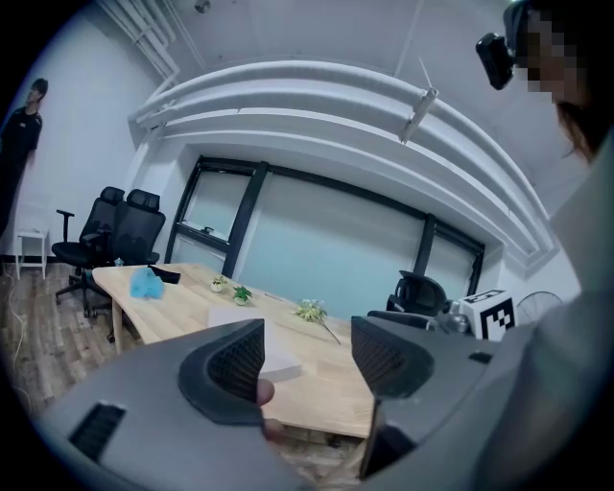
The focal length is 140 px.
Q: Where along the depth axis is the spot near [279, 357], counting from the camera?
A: 0.3 m
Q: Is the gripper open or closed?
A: Open
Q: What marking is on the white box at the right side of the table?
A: A black and white square marker pattern
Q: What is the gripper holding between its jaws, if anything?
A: Nothing
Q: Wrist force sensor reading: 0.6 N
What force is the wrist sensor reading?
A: 0.6 N
